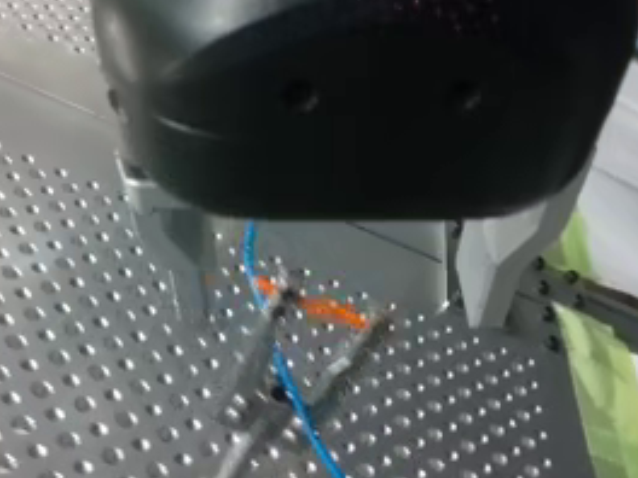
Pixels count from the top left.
The photo places the surface at (453, 254) at a depth of five hundred thirty-eight millimetres.
Looking through the camera, the surface at (8, 136) is about four hundred forty millimetres away.
From the look of it, the surface at (18, 457) is two hundred ninety-eight millimetres from the camera.
Between the surface at (412, 281) and the surface at (617, 228), the one that comes first in depth is the surface at (412, 281).
The depth at the surface at (102, 97) is five hundred ten millimetres.
Measured point to point, the surface at (8, 136) and the surface at (131, 269) are one hundred twenty-two millimetres apart.
